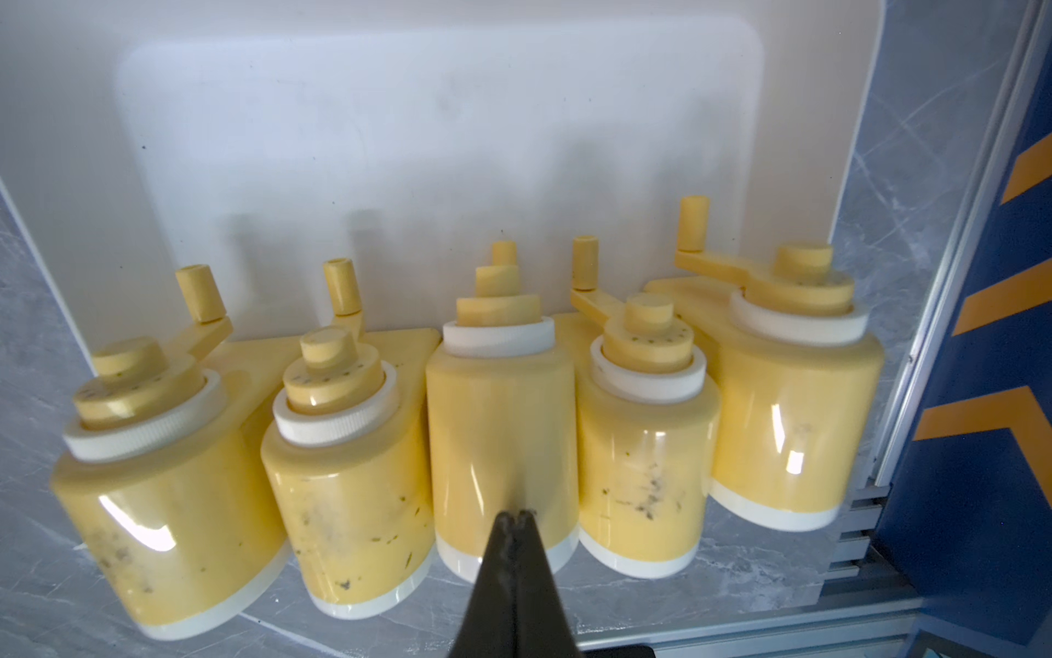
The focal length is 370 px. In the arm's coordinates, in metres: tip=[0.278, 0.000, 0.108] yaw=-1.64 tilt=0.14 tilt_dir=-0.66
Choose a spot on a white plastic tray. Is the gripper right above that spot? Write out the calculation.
White plastic tray: pixel (257, 138)
Spot straight below the gripper: (514, 499)
Error right in the image ~ -0.096 m
Error up in the image ~ 0.094 m
Image right, in the arm's axes = (cos(yaw), sin(yaw)) = (cos(-1.64), sin(-1.64)) = (-0.069, -0.998)
Image up, in the arm's axes = (-sin(yaw), cos(yaw)) = (0.998, -0.069)
Move = error right * image right + error up * image up = -0.096 * (-0.069, -0.998) + 0.094 * (0.998, -0.069) = (0.100, 0.089) m
Goal = tip + move = (0.278, 0.000) + (0.100, 0.089) = (0.378, 0.089) m
Distance to move = sqrt(0.100**2 + 0.089**2) = 0.134 m
Lined up (within 0.02 m)? 0.134 >= 0.02, so no
